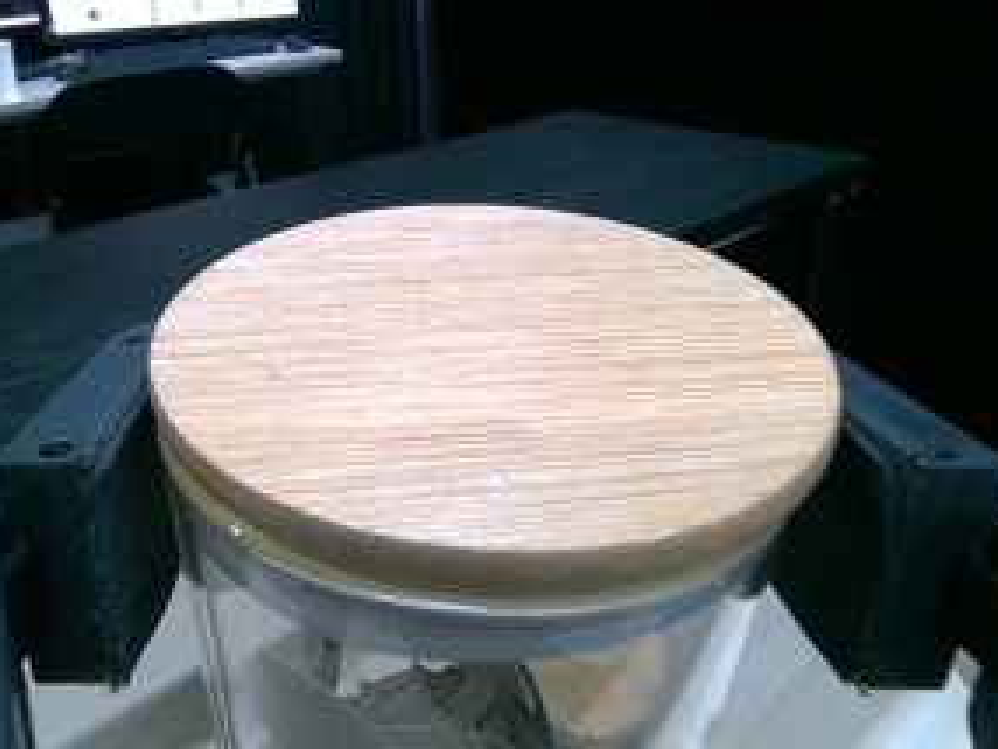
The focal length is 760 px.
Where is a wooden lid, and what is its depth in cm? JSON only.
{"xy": [495, 397], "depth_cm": 6.2}
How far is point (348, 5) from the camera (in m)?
2.328
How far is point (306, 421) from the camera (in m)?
0.059
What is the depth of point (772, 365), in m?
0.067
